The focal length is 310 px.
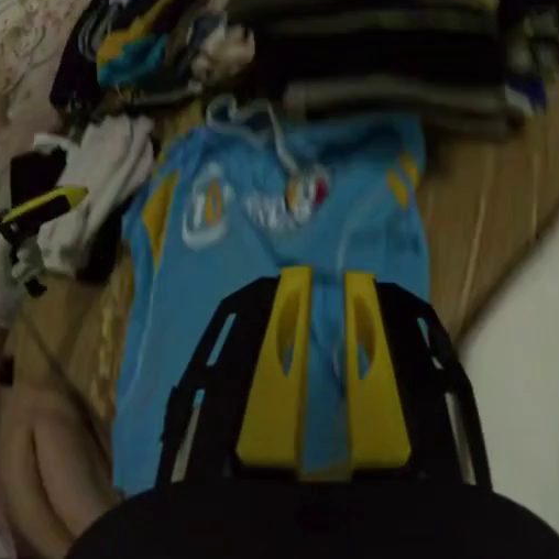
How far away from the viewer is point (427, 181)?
376mm

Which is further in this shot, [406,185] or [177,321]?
[177,321]

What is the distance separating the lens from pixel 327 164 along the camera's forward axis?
0.451 metres

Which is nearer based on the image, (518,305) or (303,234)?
(518,305)

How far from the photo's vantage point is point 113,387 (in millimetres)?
600

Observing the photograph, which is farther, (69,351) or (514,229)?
(69,351)

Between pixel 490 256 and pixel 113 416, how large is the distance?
729 mm

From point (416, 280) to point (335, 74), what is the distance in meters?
0.286

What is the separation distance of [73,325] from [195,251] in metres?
0.503

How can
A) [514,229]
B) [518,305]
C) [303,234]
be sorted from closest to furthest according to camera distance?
1. [518,305]
2. [514,229]
3. [303,234]

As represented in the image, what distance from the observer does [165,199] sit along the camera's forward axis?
2.023ft

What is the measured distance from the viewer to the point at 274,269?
45.3cm

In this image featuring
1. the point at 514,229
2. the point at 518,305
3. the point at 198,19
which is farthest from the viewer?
the point at 198,19

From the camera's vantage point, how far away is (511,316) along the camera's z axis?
0.706 ft

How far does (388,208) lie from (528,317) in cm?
23.2

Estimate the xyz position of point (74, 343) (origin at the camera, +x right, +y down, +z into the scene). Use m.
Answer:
(-0.557, 0.166, 0.735)

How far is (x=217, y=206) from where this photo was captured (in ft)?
1.813

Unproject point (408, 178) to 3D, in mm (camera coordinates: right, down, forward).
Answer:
(173, -140, 386)

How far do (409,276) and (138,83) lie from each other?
83.4 cm

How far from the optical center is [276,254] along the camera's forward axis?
0.459 metres

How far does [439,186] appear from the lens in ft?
1.198

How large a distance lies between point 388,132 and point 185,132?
53.9cm

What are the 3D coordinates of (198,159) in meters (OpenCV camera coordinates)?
(-0.171, -0.244, 0.606)
